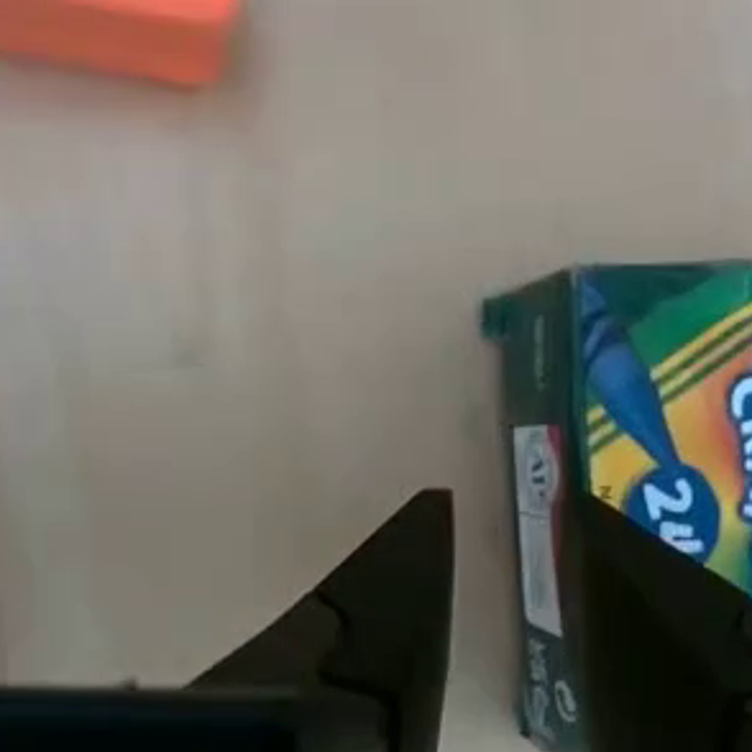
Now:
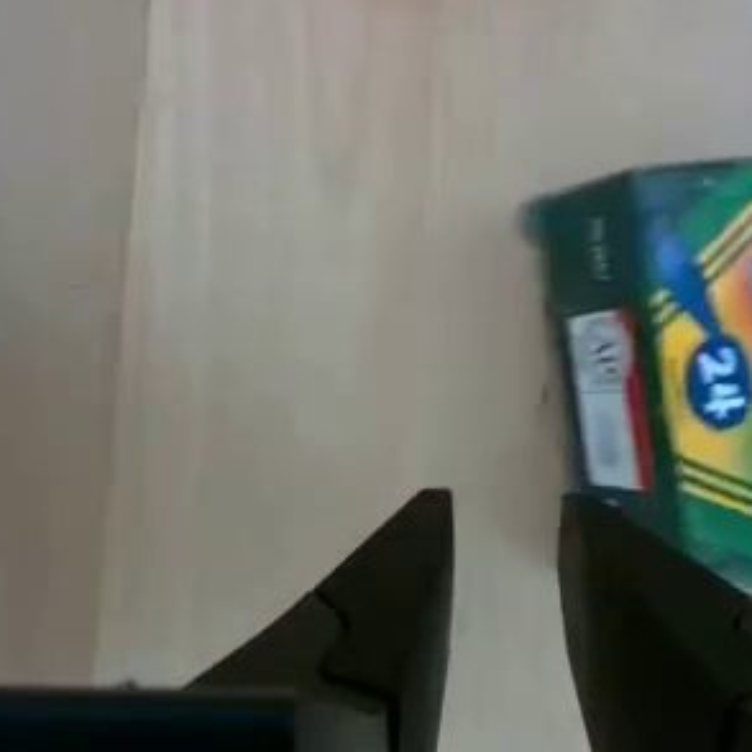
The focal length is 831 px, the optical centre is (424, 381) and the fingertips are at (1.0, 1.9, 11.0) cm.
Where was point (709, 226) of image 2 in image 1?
[670, 337]
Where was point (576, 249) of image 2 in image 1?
[524, 350]
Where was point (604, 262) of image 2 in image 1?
[542, 368]
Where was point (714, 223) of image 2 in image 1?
[678, 334]
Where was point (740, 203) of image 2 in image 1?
[715, 312]
